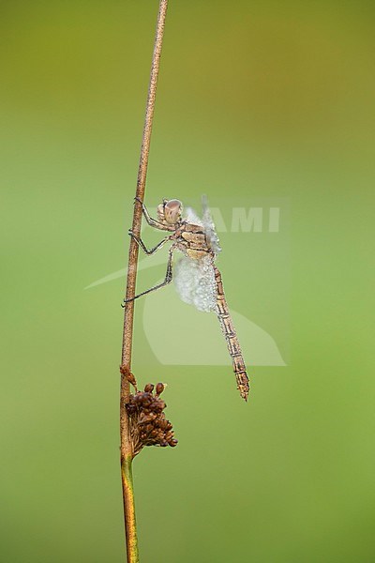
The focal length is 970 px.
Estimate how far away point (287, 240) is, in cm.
23.4
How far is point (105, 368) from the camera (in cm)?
23.5
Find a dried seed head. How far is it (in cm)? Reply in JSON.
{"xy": [149, 419], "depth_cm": 14.8}
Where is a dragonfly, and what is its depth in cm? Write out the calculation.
Position in the image: (195, 270)
Opposite edges: (163, 199), (247, 396)
Size in the image = √((247 − 163)² + (396 − 199)²) = 214 px
Actual size ≈ 3.9 cm
Depth = focal length × actual size ÷ size in the image = 970 × 3.9 ÷ 214 = 17.7 cm
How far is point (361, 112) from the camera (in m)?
0.242
